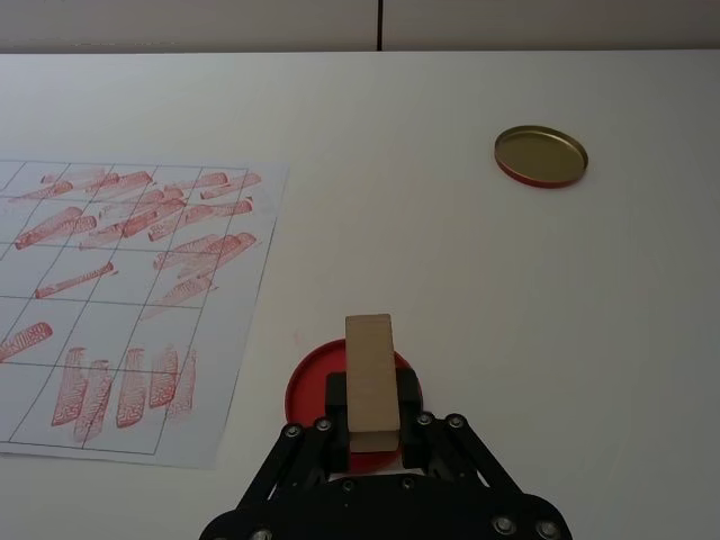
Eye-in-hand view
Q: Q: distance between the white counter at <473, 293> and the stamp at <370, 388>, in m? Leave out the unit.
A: 0.119
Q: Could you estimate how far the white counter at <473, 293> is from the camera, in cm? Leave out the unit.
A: 25.8
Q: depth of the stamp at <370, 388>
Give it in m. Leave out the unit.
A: 0.160
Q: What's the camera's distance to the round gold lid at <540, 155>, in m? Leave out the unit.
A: 0.323
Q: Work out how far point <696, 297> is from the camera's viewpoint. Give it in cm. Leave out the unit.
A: 25.7
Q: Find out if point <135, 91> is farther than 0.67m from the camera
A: No.
